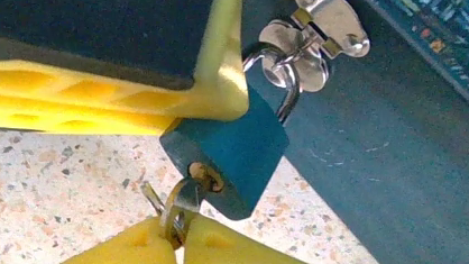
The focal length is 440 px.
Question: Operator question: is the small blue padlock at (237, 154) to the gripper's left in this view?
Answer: No.

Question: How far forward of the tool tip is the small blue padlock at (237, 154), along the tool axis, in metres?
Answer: 0.007 m more.

